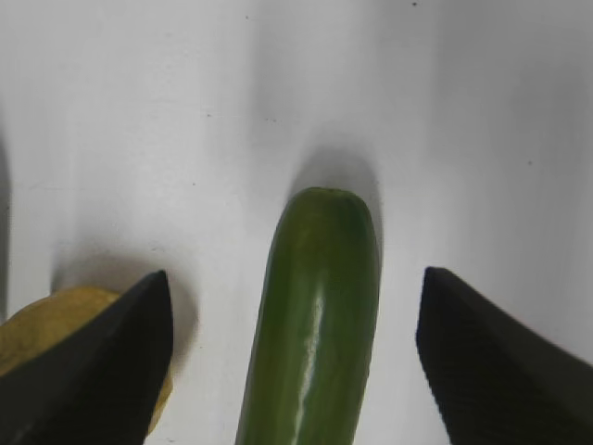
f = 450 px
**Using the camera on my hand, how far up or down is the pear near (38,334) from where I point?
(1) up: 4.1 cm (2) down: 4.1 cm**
(2) down: 4.1 cm

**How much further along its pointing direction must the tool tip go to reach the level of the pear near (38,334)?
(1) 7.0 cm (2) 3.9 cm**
(2) 3.9 cm

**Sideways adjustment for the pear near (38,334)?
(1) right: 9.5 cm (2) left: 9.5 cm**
(2) left: 9.5 cm

